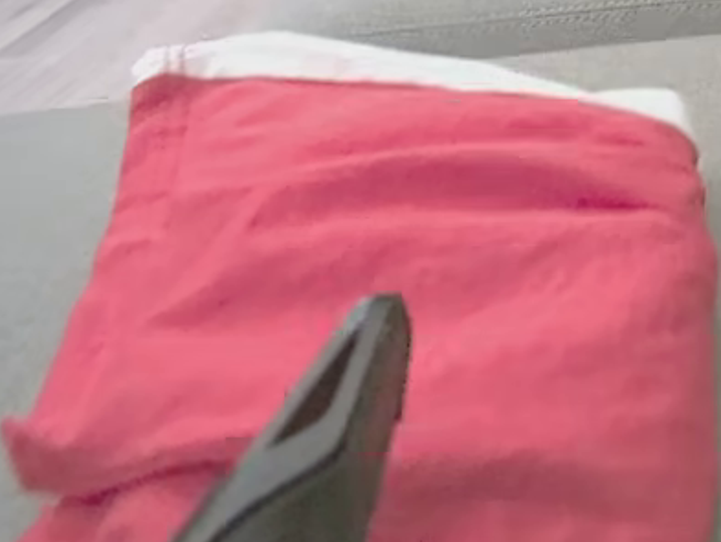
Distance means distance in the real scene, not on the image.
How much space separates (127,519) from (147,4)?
75.33 inches

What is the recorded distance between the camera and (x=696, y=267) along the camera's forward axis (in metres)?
0.20

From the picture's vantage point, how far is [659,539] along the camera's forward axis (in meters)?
0.16

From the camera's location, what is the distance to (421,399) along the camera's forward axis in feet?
0.59

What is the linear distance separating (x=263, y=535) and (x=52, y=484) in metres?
0.16

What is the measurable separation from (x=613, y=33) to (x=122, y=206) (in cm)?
38.4

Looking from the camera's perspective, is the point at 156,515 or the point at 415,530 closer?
the point at 415,530

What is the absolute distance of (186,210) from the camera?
24.8cm

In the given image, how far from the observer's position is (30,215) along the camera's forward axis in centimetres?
38.5

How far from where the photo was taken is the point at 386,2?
0.62m

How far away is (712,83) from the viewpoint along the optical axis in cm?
34.4

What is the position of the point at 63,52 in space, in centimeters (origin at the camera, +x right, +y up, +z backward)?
(-53.6, 40.7, -183.4)

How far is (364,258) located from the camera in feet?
0.69

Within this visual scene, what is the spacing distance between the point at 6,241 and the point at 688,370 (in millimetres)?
272

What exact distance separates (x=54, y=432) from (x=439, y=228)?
9.5cm

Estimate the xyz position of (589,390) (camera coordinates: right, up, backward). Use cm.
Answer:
(4.5, -2.4, -17.7)

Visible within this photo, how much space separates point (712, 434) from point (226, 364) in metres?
0.11

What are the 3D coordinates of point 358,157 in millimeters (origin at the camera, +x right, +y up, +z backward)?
(0, 28, -230)

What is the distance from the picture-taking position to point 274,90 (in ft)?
0.92
